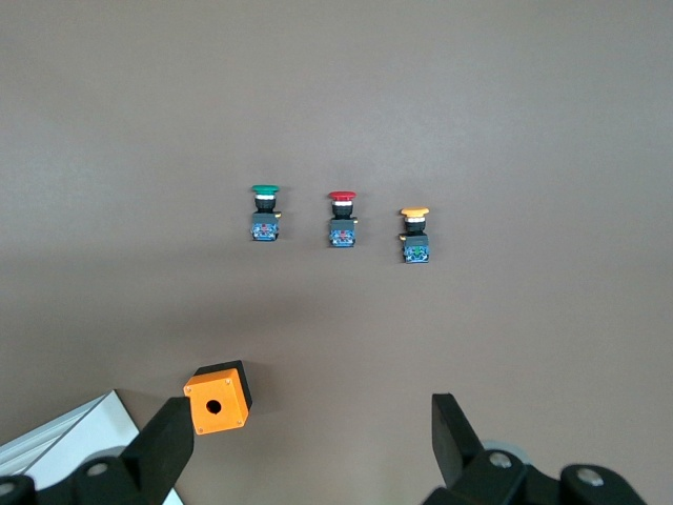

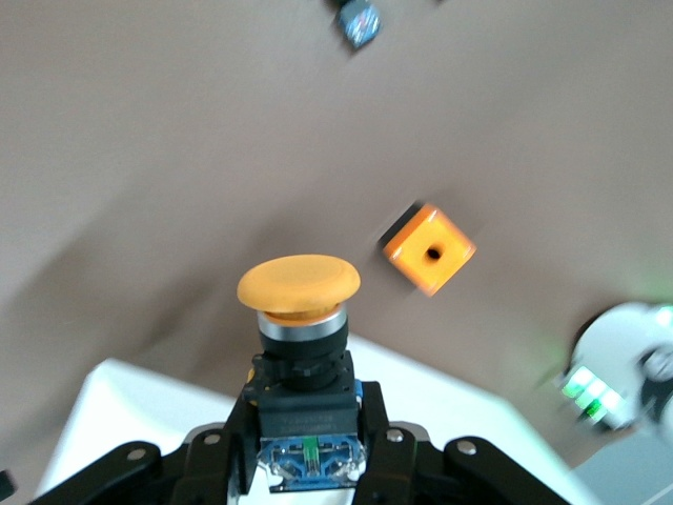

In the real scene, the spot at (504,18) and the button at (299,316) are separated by 49 cm, point to point.
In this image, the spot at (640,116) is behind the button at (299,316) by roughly 40 cm.
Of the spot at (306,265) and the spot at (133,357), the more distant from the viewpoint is the spot at (133,357).
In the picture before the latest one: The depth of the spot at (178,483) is 67 cm.
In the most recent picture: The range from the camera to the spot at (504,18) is 47 cm.
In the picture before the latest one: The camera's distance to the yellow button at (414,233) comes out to 59 cm.
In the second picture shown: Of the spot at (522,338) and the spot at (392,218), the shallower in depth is the spot at (392,218).
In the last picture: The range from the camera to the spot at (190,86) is 44 cm.
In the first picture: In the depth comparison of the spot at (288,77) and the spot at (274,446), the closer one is the spot at (288,77).
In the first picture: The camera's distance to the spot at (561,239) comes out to 60 cm.
